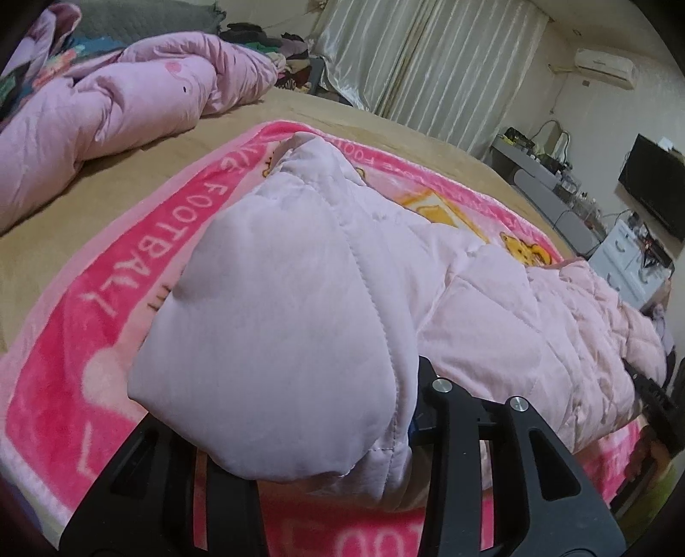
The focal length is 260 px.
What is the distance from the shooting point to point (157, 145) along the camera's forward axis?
0.444 metres

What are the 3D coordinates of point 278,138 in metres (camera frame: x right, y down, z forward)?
(-0.157, -0.331, 0.574)

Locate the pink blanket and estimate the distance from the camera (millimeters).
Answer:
(129,274), 209 millimeters

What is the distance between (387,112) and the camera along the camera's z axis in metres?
2.272

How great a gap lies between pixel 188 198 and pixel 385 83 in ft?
8.227

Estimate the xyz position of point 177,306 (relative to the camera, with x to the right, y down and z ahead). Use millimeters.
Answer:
(-46, 9, 63)

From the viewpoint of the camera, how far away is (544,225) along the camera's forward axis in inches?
37.28

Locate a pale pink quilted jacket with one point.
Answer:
[492,309]

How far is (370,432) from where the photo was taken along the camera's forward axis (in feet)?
0.217

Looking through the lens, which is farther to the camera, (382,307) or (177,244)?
(177,244)

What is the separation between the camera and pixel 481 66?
1805 mm

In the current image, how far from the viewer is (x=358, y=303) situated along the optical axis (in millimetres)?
76

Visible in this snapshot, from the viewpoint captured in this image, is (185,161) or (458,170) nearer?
(185,161)

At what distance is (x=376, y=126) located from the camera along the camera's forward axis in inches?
44.03

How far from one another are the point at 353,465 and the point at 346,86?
2763mm

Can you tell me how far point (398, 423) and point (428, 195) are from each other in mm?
608

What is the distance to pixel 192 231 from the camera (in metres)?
0.290

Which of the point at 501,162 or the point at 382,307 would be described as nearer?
the point at 382,307

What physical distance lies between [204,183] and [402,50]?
8.399 ft
